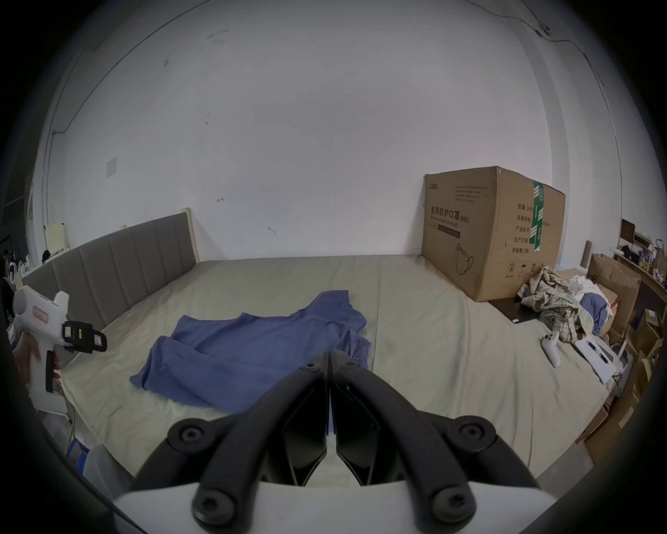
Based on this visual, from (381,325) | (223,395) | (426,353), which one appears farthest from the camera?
(381,325)

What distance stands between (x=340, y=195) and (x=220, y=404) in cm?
105.3

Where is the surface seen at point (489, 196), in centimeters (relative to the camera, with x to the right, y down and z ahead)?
(52.9, -24.1, 50.7)

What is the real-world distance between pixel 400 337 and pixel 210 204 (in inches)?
49.91

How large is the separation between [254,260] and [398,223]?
888 millimetres

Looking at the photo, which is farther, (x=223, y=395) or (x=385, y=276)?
(x=385, y=276)

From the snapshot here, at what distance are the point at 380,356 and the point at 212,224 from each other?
1.227 metres

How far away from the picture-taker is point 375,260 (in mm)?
1061

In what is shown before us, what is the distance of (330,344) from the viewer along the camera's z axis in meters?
0.456

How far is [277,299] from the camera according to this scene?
2.262ft

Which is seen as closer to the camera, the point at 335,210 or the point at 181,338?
the point at 181,338

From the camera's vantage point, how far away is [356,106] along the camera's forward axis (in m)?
0.856

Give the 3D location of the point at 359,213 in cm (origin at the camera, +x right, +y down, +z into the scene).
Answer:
(14.5, -30.7, 108.9)

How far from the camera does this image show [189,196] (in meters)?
1.039

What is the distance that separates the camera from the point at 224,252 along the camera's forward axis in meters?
1.178

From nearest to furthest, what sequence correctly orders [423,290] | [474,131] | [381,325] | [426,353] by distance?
[426,353] → [381,325] → [423,290] → [474,131]

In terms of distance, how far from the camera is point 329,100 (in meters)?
0.846

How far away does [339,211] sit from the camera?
42.76 inches

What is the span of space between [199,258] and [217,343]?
100.7cm

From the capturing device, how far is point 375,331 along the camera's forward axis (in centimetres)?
50.9

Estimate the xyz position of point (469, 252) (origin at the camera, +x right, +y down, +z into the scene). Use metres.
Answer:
(0.536, -0.060, 0.662)

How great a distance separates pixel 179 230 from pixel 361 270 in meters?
1.107
